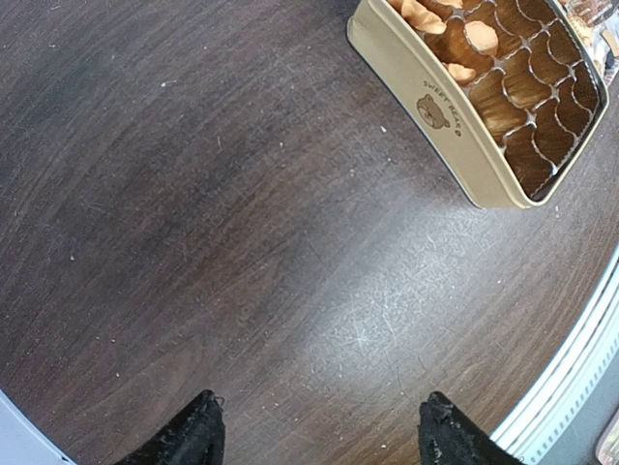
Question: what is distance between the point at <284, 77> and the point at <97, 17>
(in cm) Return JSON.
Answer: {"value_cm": 15.8}

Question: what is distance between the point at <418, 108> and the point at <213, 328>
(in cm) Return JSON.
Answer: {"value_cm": 20.0}

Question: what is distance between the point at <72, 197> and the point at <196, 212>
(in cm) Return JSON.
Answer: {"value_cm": 9.1}

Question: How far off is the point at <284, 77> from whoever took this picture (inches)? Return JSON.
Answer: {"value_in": 7.8}

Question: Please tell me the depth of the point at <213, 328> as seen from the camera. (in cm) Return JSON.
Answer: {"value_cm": 19.8}

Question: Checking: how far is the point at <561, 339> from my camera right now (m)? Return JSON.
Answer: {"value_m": 0.265}

